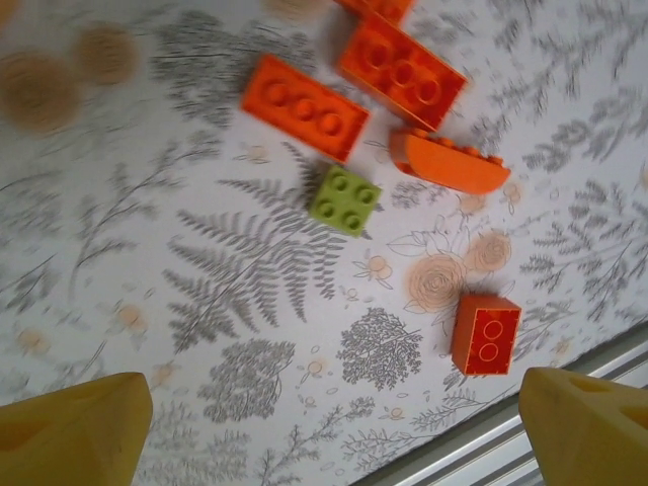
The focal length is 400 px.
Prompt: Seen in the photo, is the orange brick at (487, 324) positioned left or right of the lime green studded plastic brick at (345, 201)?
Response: right

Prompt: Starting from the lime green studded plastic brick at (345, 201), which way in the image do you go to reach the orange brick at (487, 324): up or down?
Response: down

